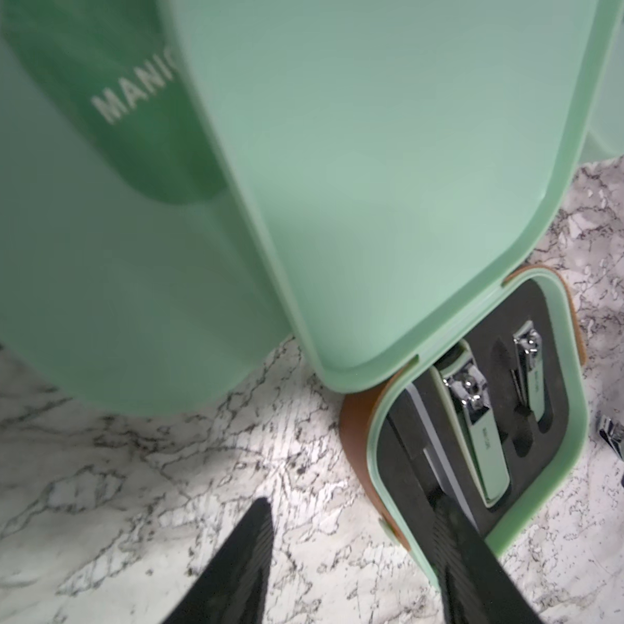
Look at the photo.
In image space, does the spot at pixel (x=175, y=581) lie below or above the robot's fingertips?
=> In the picture, the spot at pixel (x=175, y=581) is below the robot's fingertips.
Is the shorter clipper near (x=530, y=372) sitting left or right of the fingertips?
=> The shorter clipper near (x=530, y=372)? right.
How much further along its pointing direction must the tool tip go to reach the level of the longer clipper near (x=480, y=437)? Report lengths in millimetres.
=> Estimated 42 millimetres.
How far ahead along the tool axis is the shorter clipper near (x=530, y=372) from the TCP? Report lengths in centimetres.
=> Estimated 6 centimetres.
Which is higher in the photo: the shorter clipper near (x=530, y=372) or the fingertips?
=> In the photo, the shorter clipper near (x=530, y=372) appears higher than the fingertips.
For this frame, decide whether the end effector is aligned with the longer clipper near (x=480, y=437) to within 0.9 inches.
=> no
